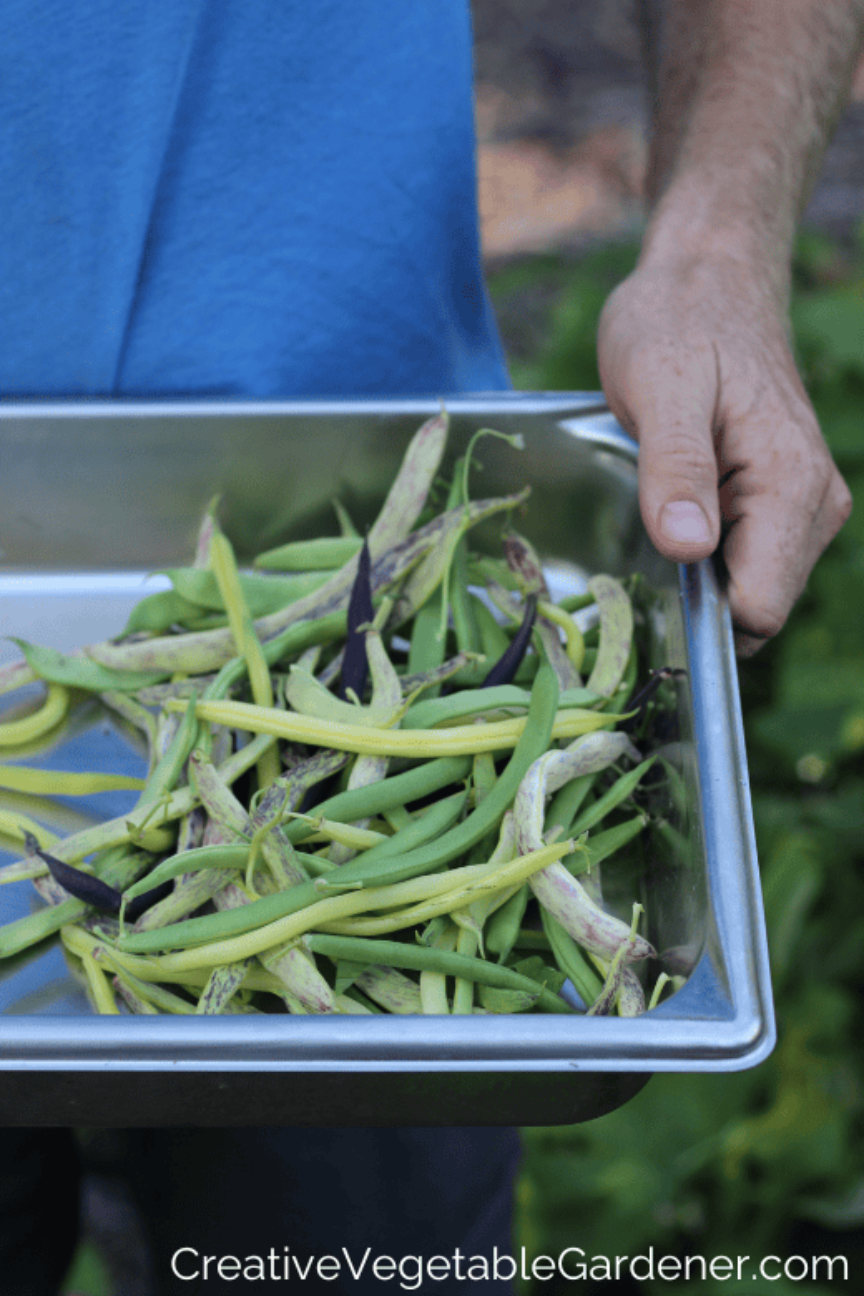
Looking at this photo, what's the depth of the yellow wax bean near (392, 736)? Answer: approx. 57.2 centimetres
wondering how long the yellow wax bean near (392, 736) is Answer: approx. 16.5 centimetres
